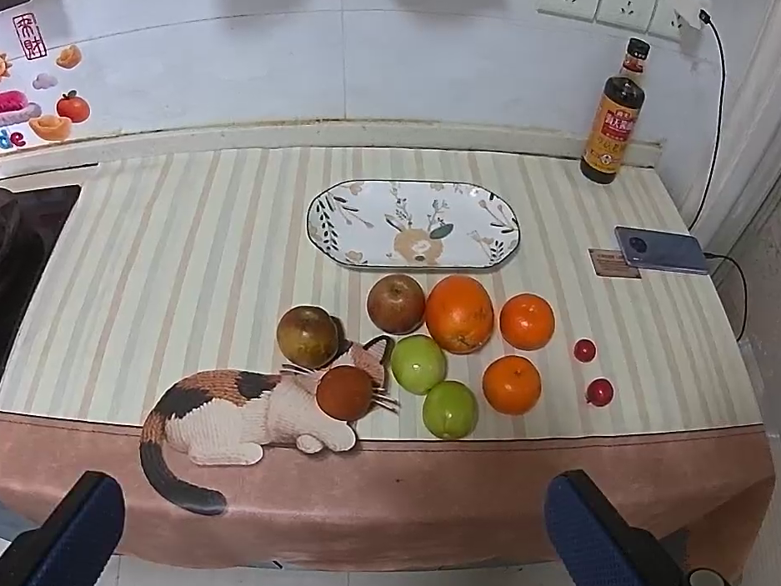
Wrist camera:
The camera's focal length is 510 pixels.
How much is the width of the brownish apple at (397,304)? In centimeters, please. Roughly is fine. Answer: Roughly 6 centimeters
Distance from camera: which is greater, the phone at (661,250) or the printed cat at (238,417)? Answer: The phone
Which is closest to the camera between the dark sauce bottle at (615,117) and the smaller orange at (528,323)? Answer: The smaller orange
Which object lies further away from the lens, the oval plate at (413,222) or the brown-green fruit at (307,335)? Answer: The oval plate
